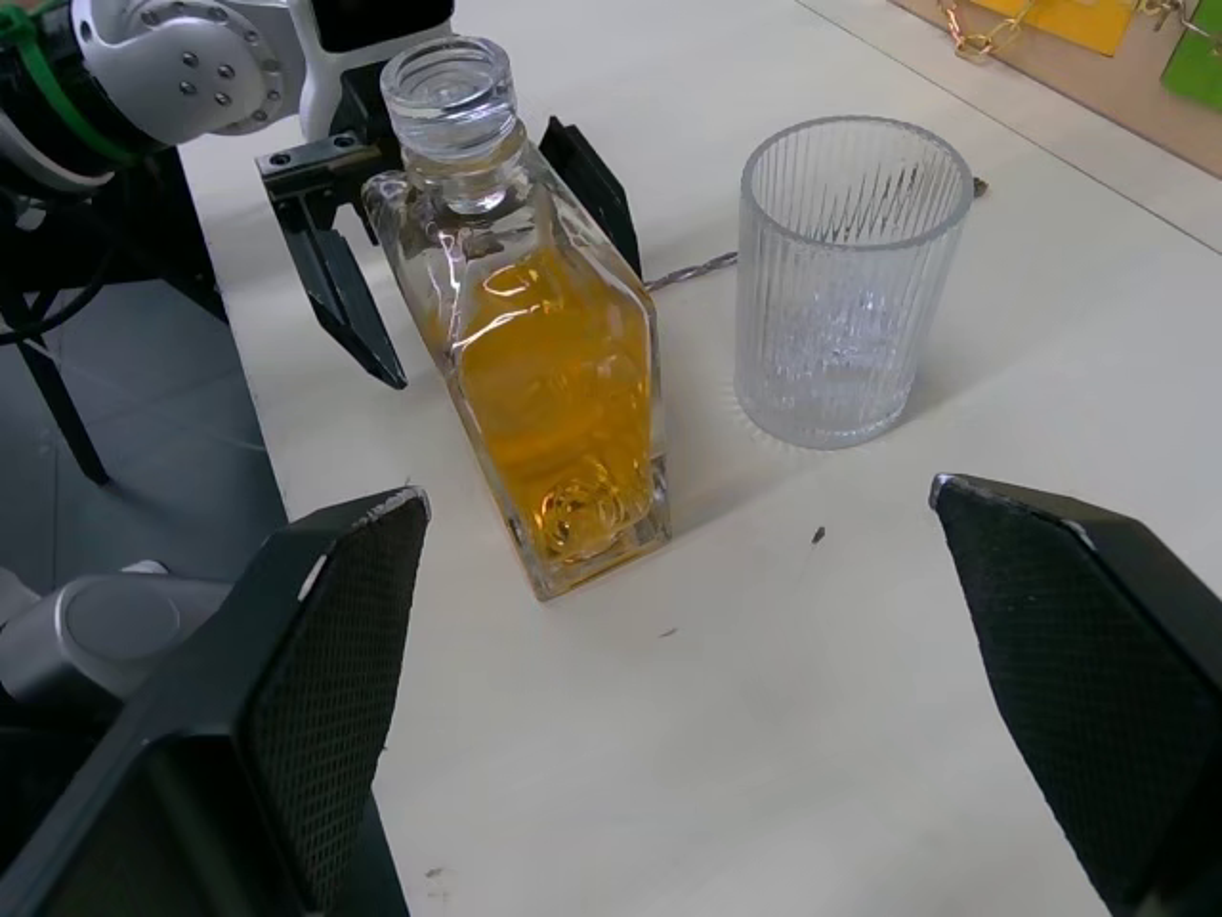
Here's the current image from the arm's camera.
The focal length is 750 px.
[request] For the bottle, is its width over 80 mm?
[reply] No.
